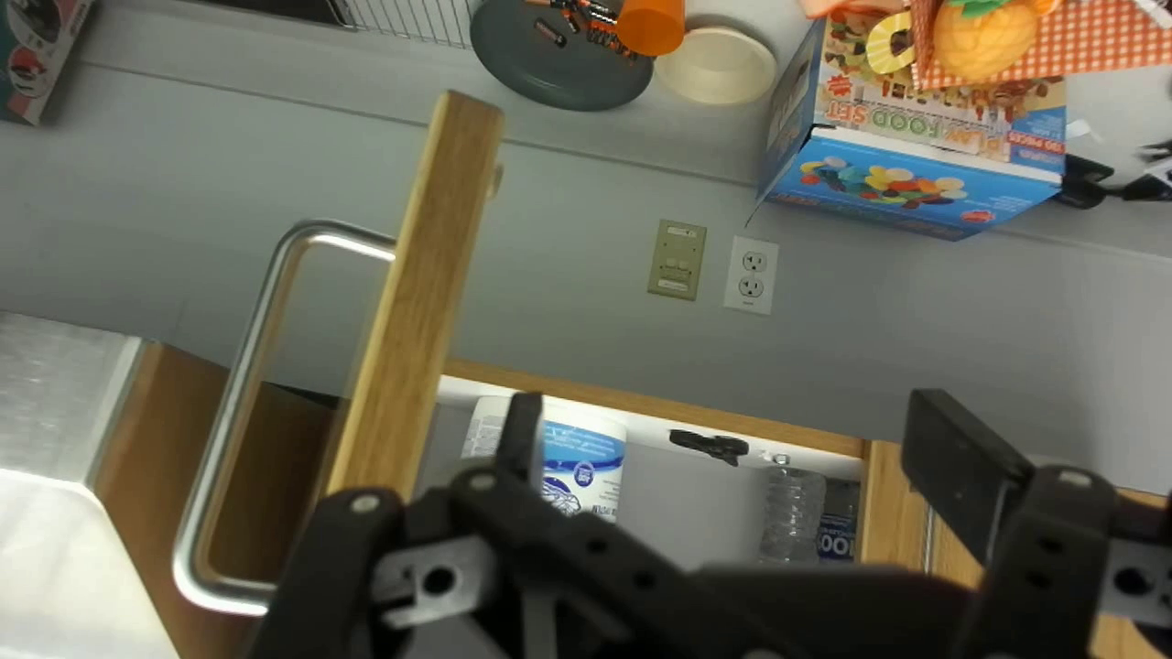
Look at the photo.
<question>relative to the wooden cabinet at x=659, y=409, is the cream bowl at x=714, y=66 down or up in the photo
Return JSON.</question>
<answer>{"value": "up"}</answer>
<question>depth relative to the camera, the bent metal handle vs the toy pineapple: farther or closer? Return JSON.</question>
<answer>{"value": "closer"}</answer>
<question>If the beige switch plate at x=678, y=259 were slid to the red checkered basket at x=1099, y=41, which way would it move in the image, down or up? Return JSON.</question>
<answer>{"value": "up"}</answer>
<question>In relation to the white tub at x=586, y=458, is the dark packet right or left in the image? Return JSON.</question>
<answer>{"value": "right"}</answer>
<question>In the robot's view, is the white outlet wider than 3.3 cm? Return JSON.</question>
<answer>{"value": true}</answer>
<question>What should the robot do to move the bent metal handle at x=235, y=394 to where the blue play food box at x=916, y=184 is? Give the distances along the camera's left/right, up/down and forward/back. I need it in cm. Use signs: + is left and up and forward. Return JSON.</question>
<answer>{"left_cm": -48.2, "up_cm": 19.0, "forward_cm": 61.2}</answer>
